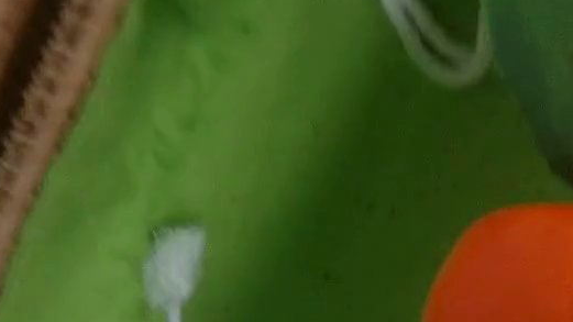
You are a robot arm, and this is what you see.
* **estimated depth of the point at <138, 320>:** 12.3 in
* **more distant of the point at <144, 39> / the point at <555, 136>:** The point at <144, 39>
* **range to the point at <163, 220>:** 12.4 in
